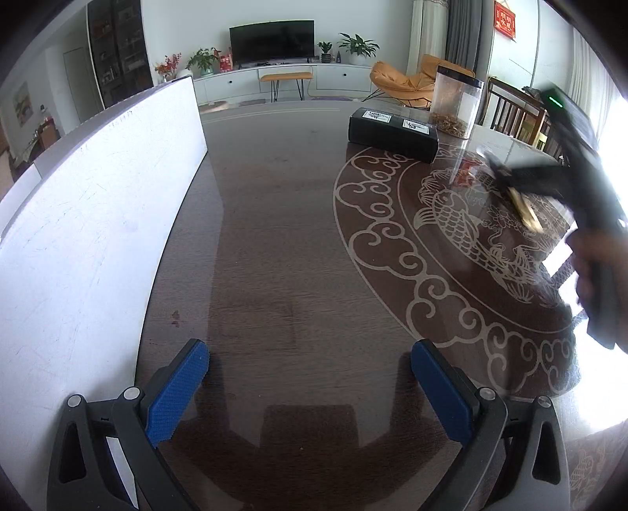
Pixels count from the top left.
Q: Which is at a greater distance from the camera, pixel <442, 152> or pixel <221, 176>?
A: Pixel <442, 152>.
Q: Which is at a greater distance from the camera, the black box at <393, 134> or pixel <180, 249>?
A: The black box at <393, 134>.
Q: Which is at a greater distance from the camera, pixel <430, 81> or the round dark table at <275, 244>?
A: Pixel <430, 81>.
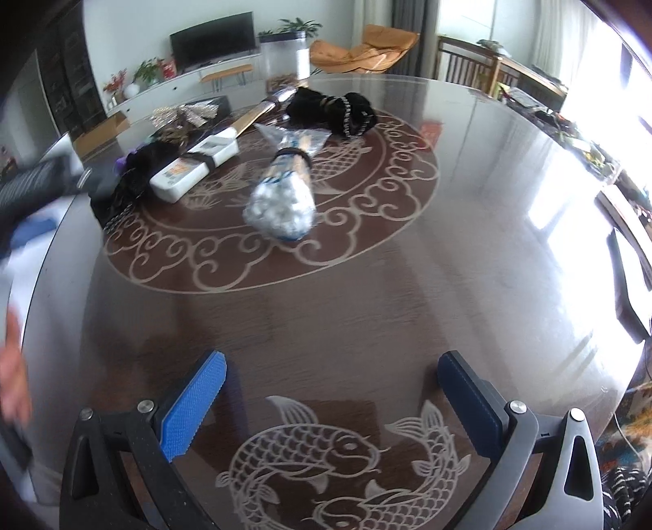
Q: Which is at a greater distance from the camera, pixel <369, 415> or the white box at <196, 167>?
A: The white box at <196, 167>.
Q: Which is at a greater distance from the camera, pixel <125, 241> or pixel <279, 104>?
A: Pixel <279, 104>.
Q: Which is at a greater distance from the camera, pixel <337, 416> or pixel <142, 239>?
A: Pixel <142, 239>.
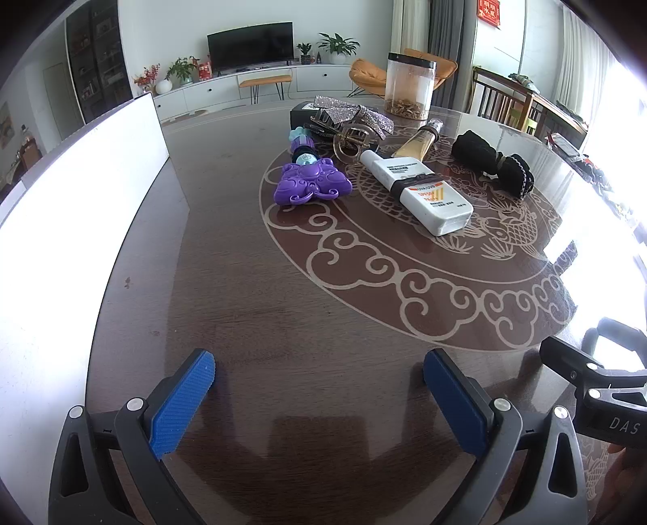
Q: Which is at a greater distance from the camera, pixel <337, 388> or the black velvet bow at <491, 161>?
A: The black velvet bow at <491, 161>.
Q: Which is at a greater distance from the camera, the purple butterfly toy at <311, 181> or the round brown table at <250, 290>?
A: The purple butterfly toy.
Q: Which is at a greater distance from the camera, the white sunscreen bottle at <420, 190> or the glittery silver bow at <354, 112>?
A: The glittery silver bow.
